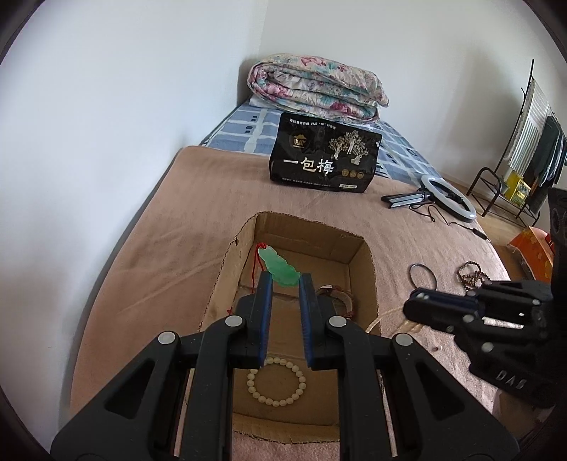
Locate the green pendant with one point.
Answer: x=280, y=270
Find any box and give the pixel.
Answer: x=367, y=270
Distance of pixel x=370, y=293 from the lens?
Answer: 23.7 cm
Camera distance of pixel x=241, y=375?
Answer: 18.6 cm
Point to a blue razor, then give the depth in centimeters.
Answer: no blue razor in this image
